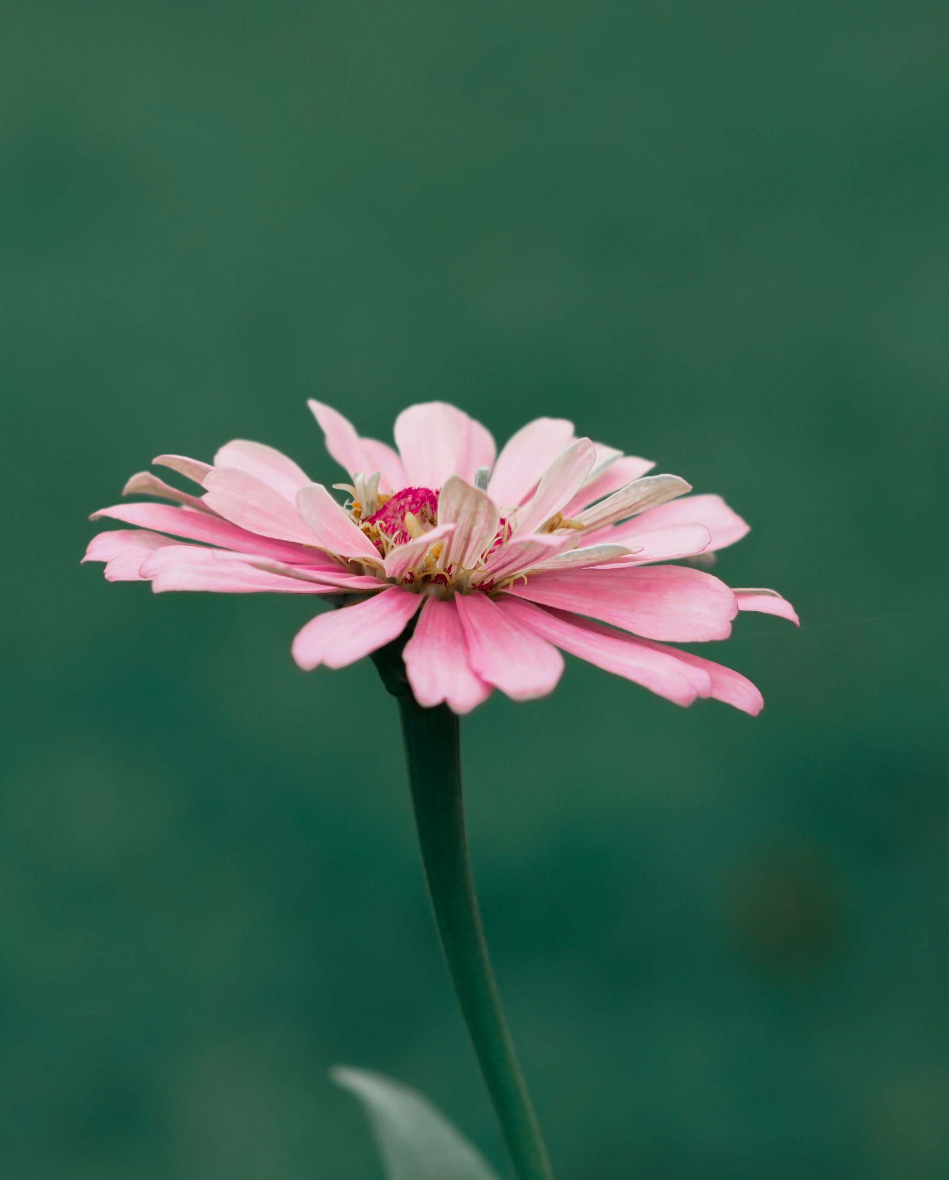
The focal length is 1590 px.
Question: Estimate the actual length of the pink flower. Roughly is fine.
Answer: 7 centimetres.

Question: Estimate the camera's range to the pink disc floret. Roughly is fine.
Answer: That's 16 centimetres.

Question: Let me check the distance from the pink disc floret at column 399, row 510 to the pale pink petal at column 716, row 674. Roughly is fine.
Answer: About 4 centimetres apart.

